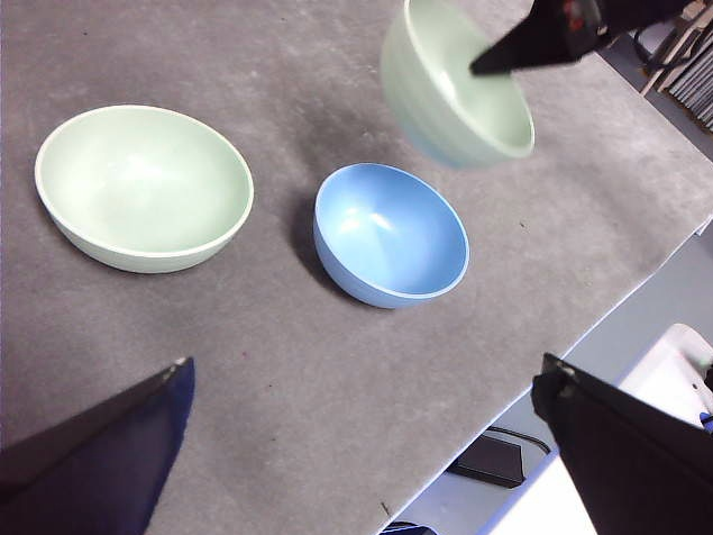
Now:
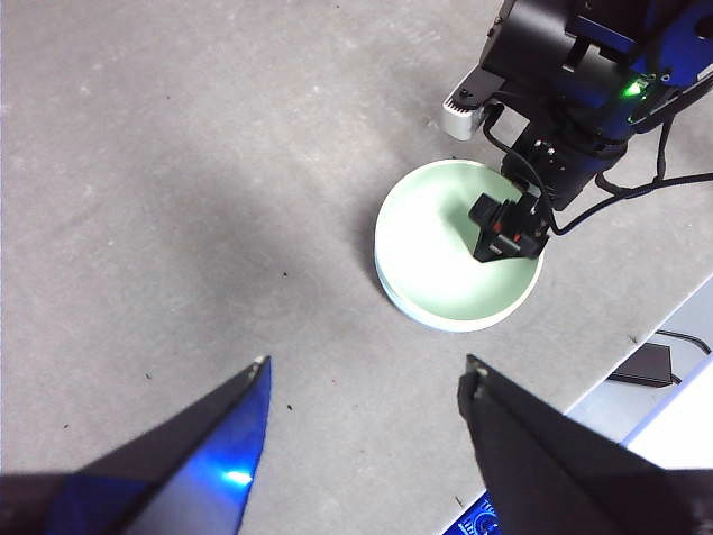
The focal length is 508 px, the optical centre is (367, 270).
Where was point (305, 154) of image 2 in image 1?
[236, 125]
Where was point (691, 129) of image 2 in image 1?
[581, 196]
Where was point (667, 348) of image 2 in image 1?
[518, 448]
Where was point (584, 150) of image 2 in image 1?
moved
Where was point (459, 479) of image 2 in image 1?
[386, 481]
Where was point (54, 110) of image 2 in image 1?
out of view
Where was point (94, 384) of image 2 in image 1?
out of view
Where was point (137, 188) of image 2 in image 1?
[24, 105]
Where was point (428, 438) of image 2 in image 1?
[352, 432]
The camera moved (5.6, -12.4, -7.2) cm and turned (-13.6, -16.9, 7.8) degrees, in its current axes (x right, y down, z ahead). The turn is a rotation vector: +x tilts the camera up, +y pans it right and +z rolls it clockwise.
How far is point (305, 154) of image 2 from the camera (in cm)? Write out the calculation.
Same point in image 1: (236, 125)
Lens distortion: small
Without the rotation = (236, 125) rotated by (13.6, 16.9, -7.8) degrees = (356, 2)
Disparity in y = 2 - 154 = -152 px
Pixels from centre = 2 - 270 = -268 px
Depth = (focal length × move down - pixels from centre × move ahead) / disparity = (508 × (-12.4) - (-268) × (-7.2)) / (-152) = (-6299.2 - 1929.6) / (-152) = -8228.8 / (-152) = 54.1 cm
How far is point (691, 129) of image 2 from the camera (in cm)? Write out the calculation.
Same point in image 1: (581, 196)
Lens distortion: small
Without the rotation = (581, 196) rotated by (13.6, 16.9, -7.8) degrees = (793, -15)
Disparity in y = -15 - 129 = -144 px
Pixels from centre = -15 - 270 = -285 px
Depth = (focal length × move down - pixels from centre × move ahead) / disparity = (508 × (-12.4) - (-285) × (-7.2)) / (-144) = (-6299.2 - 2052) / (-144) = -8351.2 / (-144) = 58.0 cm
